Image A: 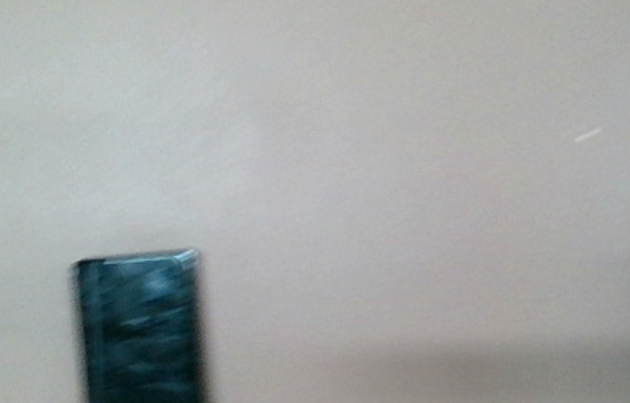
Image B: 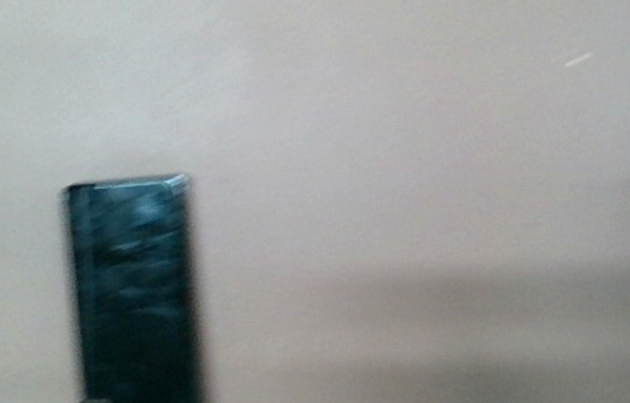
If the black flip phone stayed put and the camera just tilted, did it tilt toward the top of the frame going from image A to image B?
no

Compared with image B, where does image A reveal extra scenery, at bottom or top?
top

